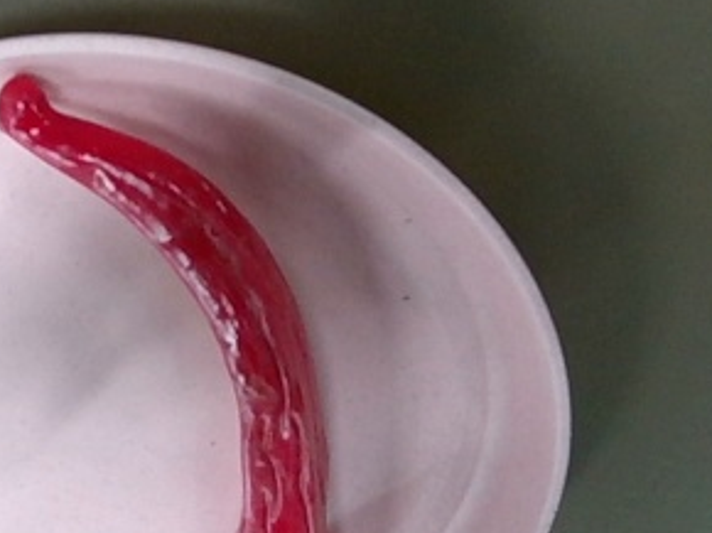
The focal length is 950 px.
point x=546, y=391 camera range = 20.1 cm
depth reading for point x=639, y=396 = 23.3 cm
point x=376, y=433 depth estimate = 22.4 cm
distance from camera to point x=148, y=205 = 18.0 cm
viewer distance to point x=519, y=72 = 19.1 cm
point x=519, y=72–point x=148, y=205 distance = 7.6 cm
point x=386, y=423 distance from viewpoint = 22.3 cm
point x=639, y=396 to point x=386, y=423 straight line = 5.9 cm
